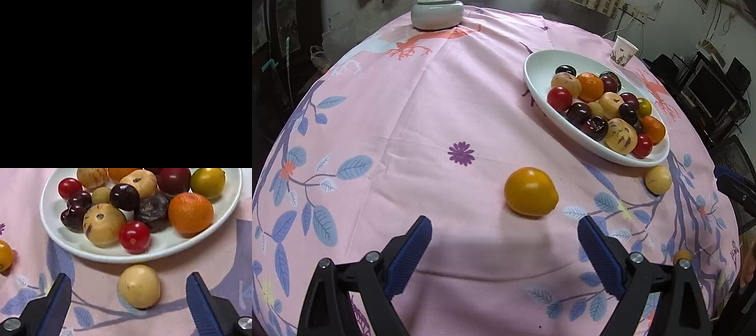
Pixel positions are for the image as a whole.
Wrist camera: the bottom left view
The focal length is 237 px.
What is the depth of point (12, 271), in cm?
26.2
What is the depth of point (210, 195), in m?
0.250
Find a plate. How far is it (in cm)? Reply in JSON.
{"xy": [233, 193], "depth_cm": 23.9}
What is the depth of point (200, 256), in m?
0.226
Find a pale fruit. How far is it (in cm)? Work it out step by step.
Location: (138, 286)
Opposite edges: (128, 267), (149, 308)
Span in the image = √((149 - 128)² + (308 - 267)²) = 46 px
True span ≈ 4.0 cm
Distance = focal length × true span / span in the image = 237 × 4.0 / 46 = 20.6 cm
